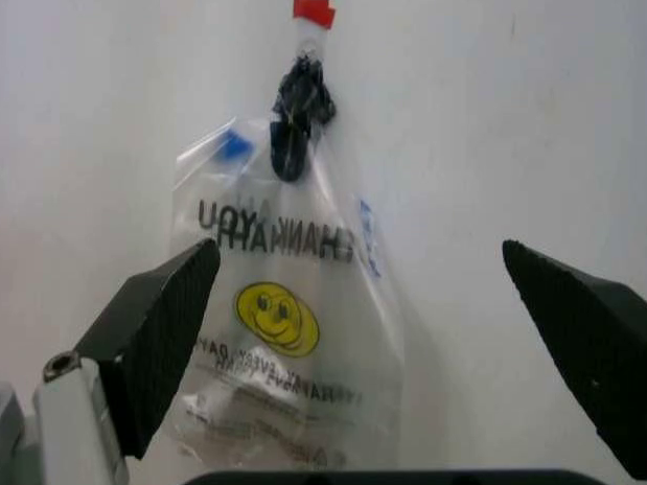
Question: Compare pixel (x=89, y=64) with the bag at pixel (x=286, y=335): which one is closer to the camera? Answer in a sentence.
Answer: In this photo, of pixel (x=89, y=64) and the bag at pixel (x=286, y=335), the one closer to the camera is the bag at pixel (x=286, y=335).

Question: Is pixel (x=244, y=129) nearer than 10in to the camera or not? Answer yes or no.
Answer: No.

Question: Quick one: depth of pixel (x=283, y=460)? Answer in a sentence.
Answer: From where the picture was taken, pixel (x=283, y=460) is about 43.7cm away.

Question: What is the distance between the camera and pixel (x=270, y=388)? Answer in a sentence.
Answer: Relative to the camera, pixel (x=270, y=388) sits at a depth of 44.4cm.

